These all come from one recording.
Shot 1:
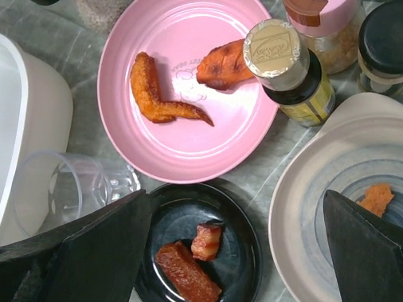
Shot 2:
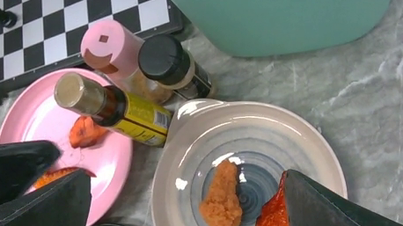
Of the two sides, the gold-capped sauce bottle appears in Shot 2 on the left.
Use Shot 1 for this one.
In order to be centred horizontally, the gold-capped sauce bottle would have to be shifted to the left.
